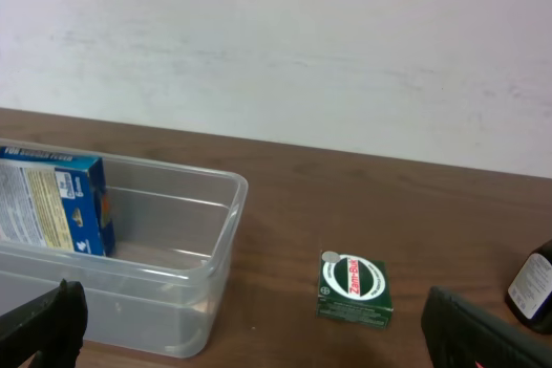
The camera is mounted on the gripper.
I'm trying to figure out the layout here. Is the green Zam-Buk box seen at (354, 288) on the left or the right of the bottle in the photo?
Left
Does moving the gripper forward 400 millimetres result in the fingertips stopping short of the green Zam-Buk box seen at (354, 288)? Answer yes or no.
No
